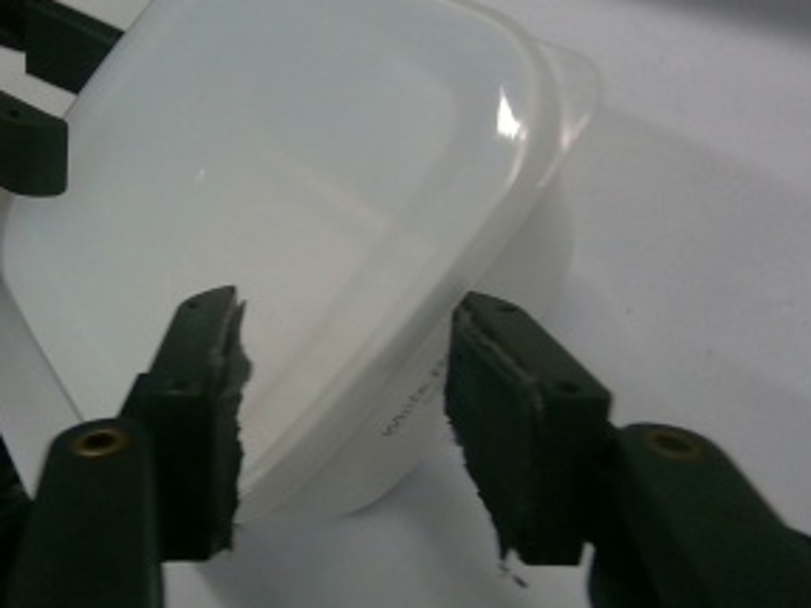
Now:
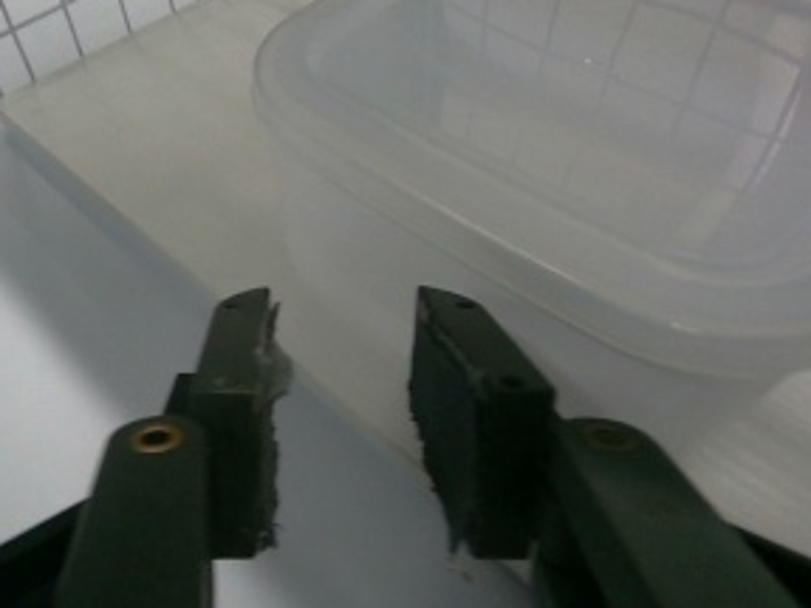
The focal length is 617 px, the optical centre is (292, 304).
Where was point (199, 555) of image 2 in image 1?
on the gripper
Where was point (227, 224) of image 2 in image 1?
out of view
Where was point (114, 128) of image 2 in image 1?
out of view
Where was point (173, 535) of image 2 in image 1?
on the gripper
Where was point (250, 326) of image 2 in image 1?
on the gripper
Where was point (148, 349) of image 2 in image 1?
out of view
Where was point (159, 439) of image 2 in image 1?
on the gripper
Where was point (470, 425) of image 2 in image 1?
on the gripper
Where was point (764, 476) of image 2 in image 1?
out of view
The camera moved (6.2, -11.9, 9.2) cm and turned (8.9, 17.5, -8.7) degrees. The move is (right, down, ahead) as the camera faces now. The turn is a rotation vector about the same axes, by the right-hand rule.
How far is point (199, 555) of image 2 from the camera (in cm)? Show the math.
Same point in image 1: it moves with the camera, so can't triangulate
Depth by eye ≈ 5.5 cm
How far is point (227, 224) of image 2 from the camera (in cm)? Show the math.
Same point in image 1: out of view, so can't triangulate
Depth by eye ≈ 19.7 cm
